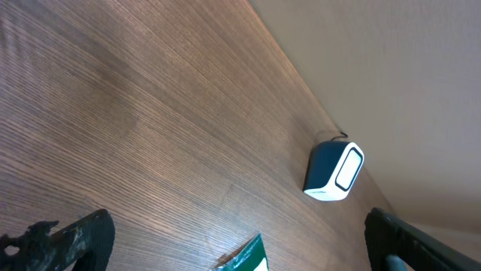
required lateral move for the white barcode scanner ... right
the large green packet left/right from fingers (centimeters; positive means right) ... 0.6
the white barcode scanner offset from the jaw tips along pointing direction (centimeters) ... 32.8
